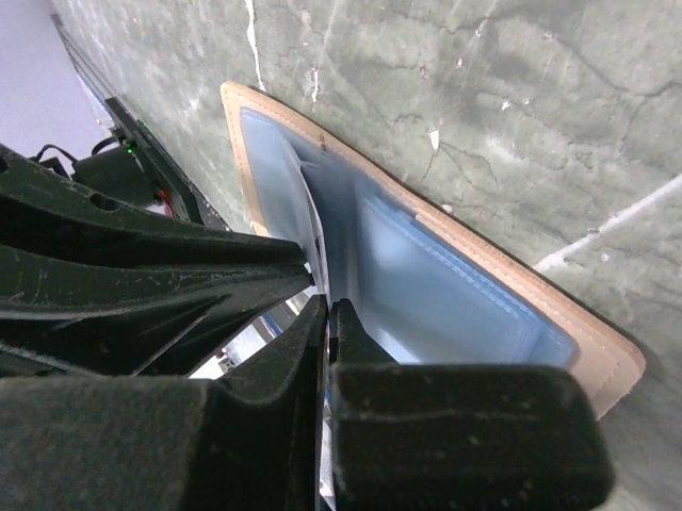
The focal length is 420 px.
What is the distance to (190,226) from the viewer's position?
16.1 centimetres

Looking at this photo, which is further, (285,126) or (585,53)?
(285,126)

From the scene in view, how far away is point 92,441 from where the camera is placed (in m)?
0.03

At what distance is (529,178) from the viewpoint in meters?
0.08

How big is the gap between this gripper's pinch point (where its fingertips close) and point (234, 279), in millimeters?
41

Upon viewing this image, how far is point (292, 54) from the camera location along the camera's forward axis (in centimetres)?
12.8

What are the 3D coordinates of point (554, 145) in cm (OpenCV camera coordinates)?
(3.6, -1.9, 7.4)

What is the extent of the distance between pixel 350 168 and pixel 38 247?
105mm

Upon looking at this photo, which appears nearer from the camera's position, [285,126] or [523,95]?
[523,95]

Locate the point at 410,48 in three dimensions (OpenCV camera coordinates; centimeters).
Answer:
(1.3, -4.4, 8.9)

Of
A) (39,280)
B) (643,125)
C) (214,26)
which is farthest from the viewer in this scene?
(214,26)

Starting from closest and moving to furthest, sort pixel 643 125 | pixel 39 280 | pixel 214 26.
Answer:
pixel 643 125 < pixel 39 280 < pixel 214 26

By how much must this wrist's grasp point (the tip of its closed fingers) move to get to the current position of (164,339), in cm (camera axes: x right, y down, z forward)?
(-6.7, 1.6, 1.0)

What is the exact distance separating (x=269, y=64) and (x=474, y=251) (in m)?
0.10

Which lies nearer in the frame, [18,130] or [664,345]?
[664,345]

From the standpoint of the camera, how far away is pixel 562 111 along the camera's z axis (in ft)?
0.23

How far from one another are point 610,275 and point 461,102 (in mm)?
44

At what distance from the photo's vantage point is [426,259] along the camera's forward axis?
0.366 feet

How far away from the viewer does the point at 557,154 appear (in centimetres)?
7.4

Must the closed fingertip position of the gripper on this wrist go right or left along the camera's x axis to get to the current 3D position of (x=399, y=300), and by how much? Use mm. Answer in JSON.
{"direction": "right", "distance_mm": 19}

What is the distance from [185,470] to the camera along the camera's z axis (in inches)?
1.13

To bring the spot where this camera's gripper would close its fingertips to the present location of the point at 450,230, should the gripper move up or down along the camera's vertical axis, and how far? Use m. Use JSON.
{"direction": "up", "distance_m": 0.022}

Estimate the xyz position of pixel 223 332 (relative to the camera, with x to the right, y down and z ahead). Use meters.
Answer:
(-0.054, 0.035, 0.181)

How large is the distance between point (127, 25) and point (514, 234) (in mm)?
289

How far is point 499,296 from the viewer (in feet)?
0.31

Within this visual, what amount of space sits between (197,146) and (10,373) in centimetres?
18.1

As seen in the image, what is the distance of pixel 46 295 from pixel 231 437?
0.11 meters
